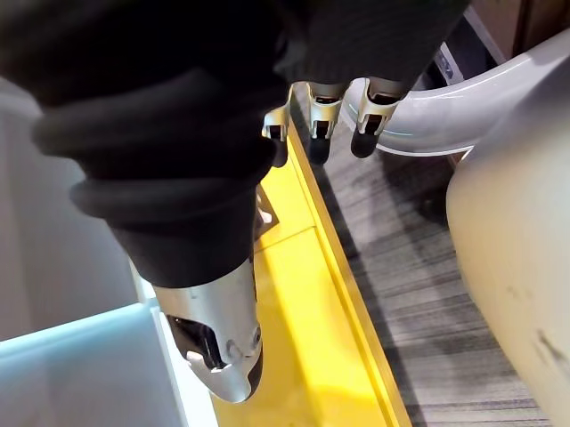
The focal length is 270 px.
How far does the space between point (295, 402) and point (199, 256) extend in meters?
0.547

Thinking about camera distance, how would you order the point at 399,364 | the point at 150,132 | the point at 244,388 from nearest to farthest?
1. the point at 150,132
2. the point at 244,388
3. the point at 399,364

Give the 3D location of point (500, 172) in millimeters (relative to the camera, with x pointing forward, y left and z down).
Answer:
(113, -94, -21)

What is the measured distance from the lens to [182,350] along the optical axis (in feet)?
0.276

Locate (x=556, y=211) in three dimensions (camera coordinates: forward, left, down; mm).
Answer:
(90, -94, -4)

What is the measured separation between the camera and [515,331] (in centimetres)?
10.6

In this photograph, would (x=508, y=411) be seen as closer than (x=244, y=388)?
No

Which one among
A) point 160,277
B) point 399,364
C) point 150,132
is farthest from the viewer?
point 399,364

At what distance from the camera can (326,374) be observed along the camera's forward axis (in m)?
0.470

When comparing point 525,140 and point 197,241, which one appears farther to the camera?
point 525,140

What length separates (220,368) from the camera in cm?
8.7

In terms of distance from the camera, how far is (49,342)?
745 millimetres

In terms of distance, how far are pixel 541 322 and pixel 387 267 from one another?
54.5cm

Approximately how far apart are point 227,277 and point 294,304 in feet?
1.492

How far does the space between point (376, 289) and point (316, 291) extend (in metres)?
0.213

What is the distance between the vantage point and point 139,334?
3.033ft

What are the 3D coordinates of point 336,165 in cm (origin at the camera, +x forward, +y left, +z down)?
(67.8, -14.7, -14.3)

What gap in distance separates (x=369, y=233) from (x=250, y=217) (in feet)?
1.982

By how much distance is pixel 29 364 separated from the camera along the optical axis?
0.700 metres

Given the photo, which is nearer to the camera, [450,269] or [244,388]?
[244,388]

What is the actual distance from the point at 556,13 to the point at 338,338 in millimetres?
462

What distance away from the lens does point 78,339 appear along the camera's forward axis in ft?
2.612

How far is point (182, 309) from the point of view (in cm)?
7.6
